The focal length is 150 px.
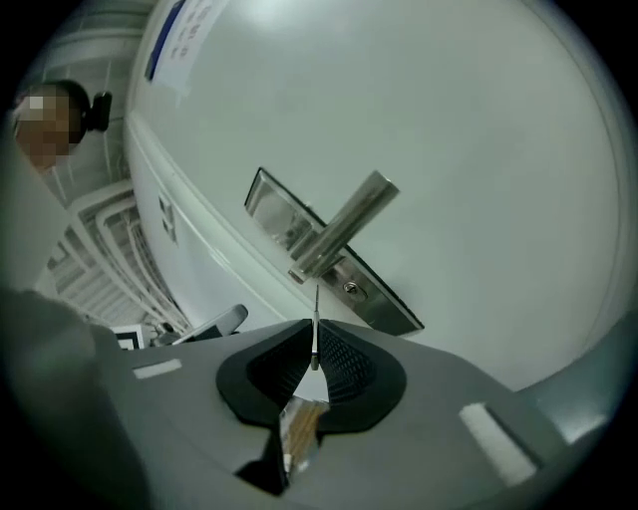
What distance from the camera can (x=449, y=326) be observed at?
0.586 ft

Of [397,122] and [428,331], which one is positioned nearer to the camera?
[397,122]

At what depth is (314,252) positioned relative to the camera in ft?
0.422

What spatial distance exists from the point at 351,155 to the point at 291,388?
0.654 feet

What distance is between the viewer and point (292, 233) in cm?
19.0

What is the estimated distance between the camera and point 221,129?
6.23 inches

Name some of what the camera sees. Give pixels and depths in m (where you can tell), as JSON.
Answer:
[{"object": "key", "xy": [315, 330]}, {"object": "keyhole", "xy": [349, 288], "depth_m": 0.206}, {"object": "handle", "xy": [344, 228], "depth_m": 0.109}]

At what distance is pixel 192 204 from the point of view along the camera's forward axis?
262mm

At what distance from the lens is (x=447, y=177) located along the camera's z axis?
10.4cm

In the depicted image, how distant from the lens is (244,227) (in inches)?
9.29

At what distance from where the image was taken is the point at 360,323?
23.9cm

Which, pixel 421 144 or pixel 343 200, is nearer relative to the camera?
pixel 421 144

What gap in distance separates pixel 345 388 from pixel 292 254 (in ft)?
0.547

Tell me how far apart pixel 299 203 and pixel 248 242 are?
0.137 metres

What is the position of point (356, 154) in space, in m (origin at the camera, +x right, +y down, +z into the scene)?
(0.035, -0.093, 0.127)

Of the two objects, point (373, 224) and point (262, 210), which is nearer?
point (373, 224)

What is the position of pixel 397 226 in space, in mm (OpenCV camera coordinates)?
(81, -27, 146)

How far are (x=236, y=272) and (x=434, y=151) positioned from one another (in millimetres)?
361
